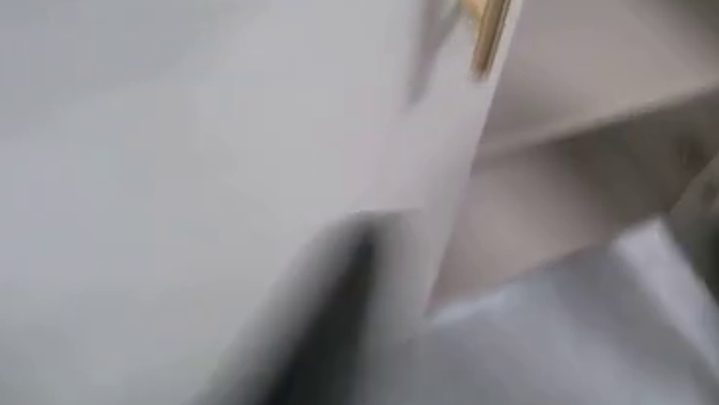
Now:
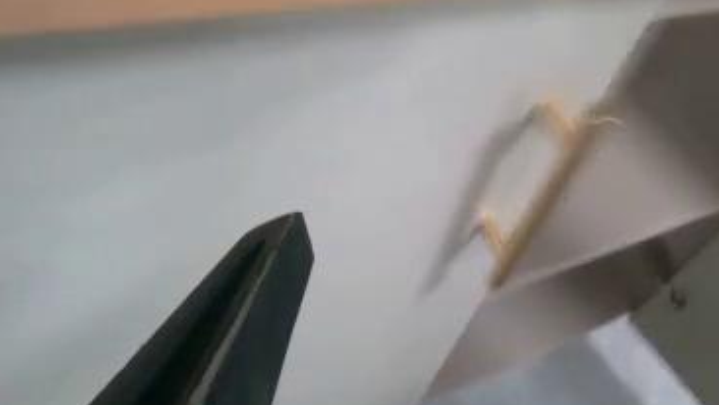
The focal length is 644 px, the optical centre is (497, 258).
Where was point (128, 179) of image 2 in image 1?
out of view
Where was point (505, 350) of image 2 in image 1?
[529, 247]
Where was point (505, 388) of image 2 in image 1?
[534, 295]
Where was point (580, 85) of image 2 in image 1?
out of view
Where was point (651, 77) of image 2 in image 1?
out of view
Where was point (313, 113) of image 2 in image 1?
out of view
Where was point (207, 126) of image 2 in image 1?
out of view
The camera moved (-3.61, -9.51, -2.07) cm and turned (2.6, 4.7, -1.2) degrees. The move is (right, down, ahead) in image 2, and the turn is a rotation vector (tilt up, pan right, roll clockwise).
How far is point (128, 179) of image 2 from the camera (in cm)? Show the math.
Same point in image 1: out of view, so can't triangulate
Depth: about 15.4 cm
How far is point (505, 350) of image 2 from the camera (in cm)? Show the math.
Same point in image 1: (529, 247)
Lens distortion: small
Corrected for the turn = (529, 247) rotated by (-2.6, -4.7, 1.2) degrees = (476, 276)
Disparity in y = 276 - 350 = -74 px
Pixels from centre = 276 - 258 = 18 px
Depth = (focal length * move down - pixels from centre * move ahead) / disparity = (644 * (-9.51) - 18 * (-2.07)) / (-74) = (-6124.44 - (-37.26)) / (-74) = -6087.18 / (-74) = 82.3 cm
